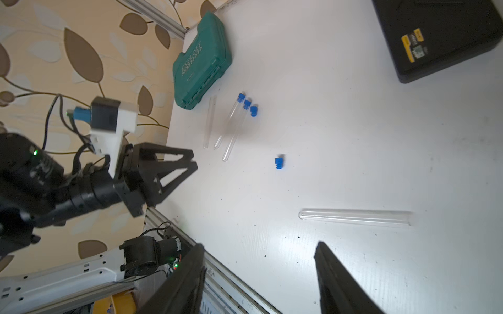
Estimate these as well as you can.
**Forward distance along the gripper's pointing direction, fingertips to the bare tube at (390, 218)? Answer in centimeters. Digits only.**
11.3

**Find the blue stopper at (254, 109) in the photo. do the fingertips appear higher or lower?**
Lower.

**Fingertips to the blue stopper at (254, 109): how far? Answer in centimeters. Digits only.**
35.4

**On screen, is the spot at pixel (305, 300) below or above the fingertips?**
Below.

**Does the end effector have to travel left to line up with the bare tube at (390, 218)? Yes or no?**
No.

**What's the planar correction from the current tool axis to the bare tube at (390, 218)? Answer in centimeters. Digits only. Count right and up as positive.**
17.9, -9.0

